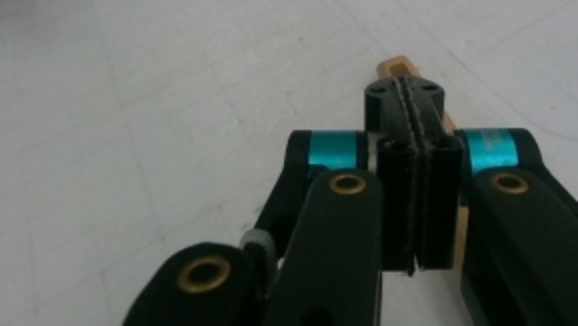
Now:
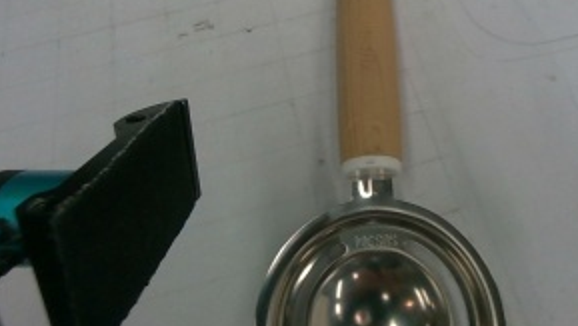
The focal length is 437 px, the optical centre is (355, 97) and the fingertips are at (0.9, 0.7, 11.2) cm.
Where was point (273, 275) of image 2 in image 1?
out of view
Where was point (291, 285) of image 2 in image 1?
out of view
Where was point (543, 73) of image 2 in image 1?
out of view
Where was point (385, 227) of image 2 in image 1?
out of view
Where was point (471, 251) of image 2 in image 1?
out of view
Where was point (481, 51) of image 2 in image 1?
[563, 157]
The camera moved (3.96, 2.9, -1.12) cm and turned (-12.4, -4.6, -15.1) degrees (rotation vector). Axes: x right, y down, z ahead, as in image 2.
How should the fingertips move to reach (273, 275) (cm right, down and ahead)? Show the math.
Same point in image 1: out of view, so can't triangulate
Depth by eye ≈ 13.5 cm
Right of the camera = (x − centre x) × depth ÷ focal length = (273 − 355) × 13.5 ÷ 437 = -2.5 cm
Down from the camera = (y − centre y) × depth ÷ focal length = (275 − 97) × 13.5 ÷ 437 = 5.5 cm
Offset = (right, down, depth) − fingertips = (-2.5, 5.5, 13.5) − (0.9, 0.7, 11.2) = (-3.4, 4.8, 2.3) cm
Between the fingers? no
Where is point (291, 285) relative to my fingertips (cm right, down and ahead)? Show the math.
Same point in image 1: out of view, so can't triangulate
Depth by eye ≈ 13.3 cm
Right of the camera = (x − centre x) × depth ÷ focal length = (291 − 355) × 13.3 ÷ 437 = -1.9 cm
Down from the camera = (y − centre y) × depth ÷ focal length = (285 − 97) × 13.3 ÷ 437 = 5.7 cm
Offset = (right, down, depth) − fingertips = (-1.9, 5.7, 13.3) − (0.9, 0.7, 11.2) = (-2.8, 5.0, 2.1) cm
Between the fingers? no
